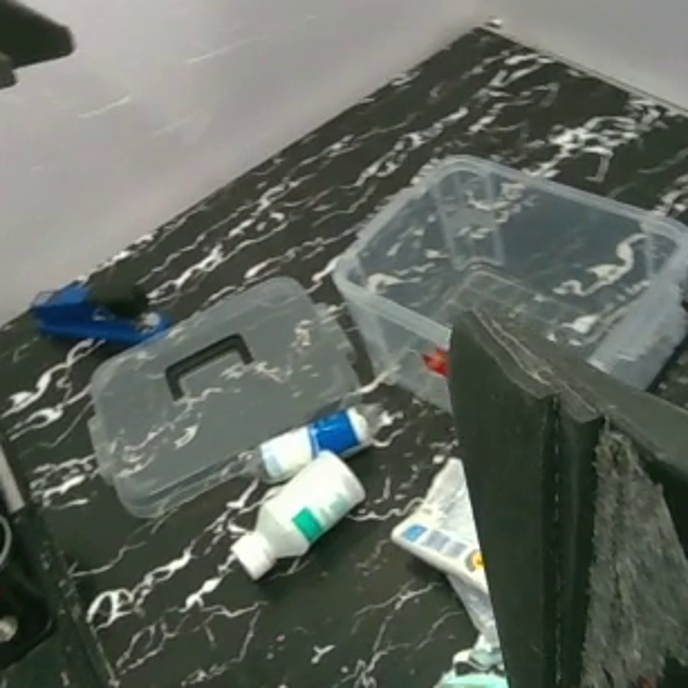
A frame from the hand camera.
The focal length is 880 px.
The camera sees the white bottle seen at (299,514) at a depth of 62.1 centimetres.
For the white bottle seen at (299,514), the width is 4.2 centimetres.
